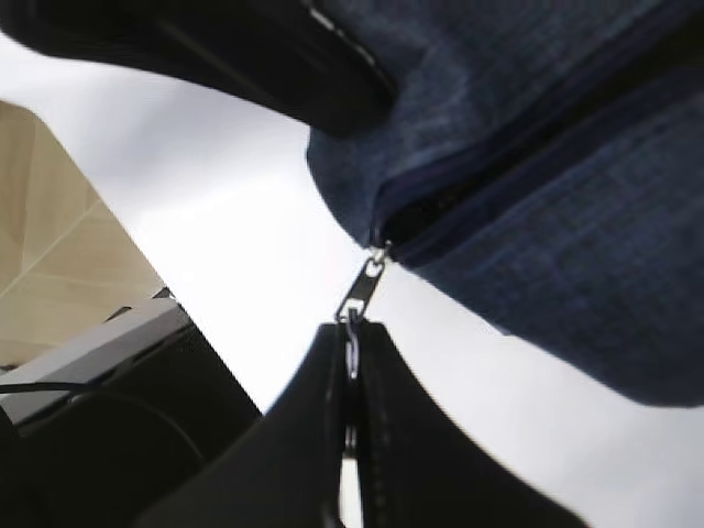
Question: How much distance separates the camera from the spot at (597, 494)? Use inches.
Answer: Approximately 10.1 in.

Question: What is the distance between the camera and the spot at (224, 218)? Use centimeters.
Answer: It's 30.3 cm away.

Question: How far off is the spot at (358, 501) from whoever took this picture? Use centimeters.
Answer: 28.1 cm, roughly.

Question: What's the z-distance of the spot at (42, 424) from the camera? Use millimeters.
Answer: 631 mm from the camera.

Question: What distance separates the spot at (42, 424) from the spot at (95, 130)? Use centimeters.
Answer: Around 46.5 cm, point to point.

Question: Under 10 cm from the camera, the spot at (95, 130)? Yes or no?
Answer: no

